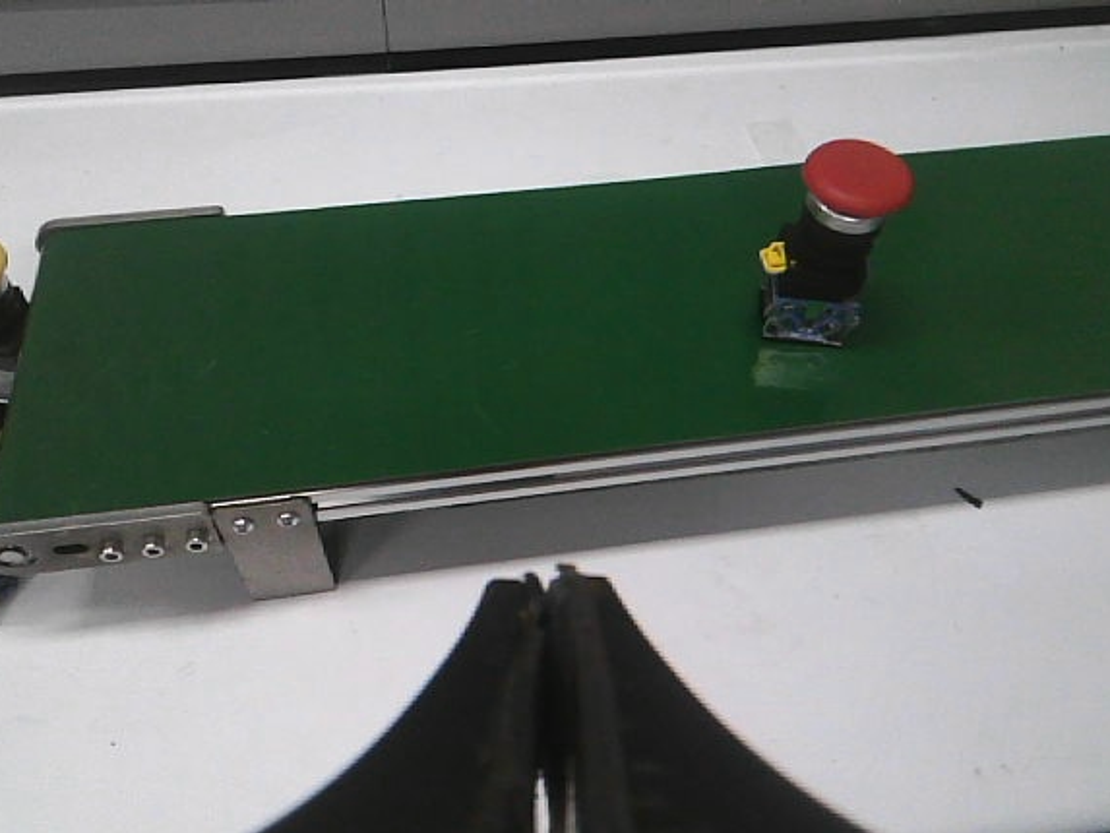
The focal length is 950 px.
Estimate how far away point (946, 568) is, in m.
0.406
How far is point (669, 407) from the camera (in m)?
0.364
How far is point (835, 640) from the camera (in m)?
0.386
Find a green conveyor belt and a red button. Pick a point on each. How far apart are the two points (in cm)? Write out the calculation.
Green conveyor belt: at (276, 353), depth ≈ 37.6 cm
Red button: at (864, 183), depth ≈ 34.5 cm
Offset in the image plane ≈ 22.9 cm
Depth offset = 37.6 - 34.5 = 3.1 cm
Distance = √(offset in the image plane² + depth offset²) = √(22.9² + 3.1²) = 23.1 cm
